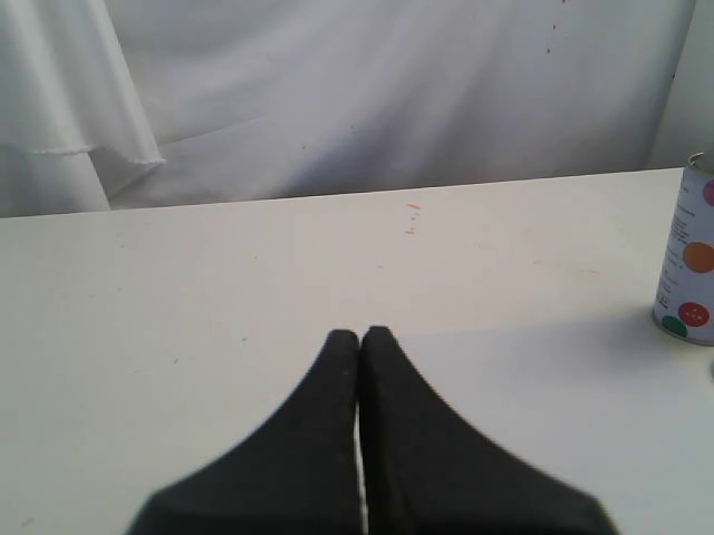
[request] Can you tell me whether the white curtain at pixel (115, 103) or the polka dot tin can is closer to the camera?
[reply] polka dot tin can
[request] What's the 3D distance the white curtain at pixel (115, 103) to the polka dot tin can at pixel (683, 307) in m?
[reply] 0.711
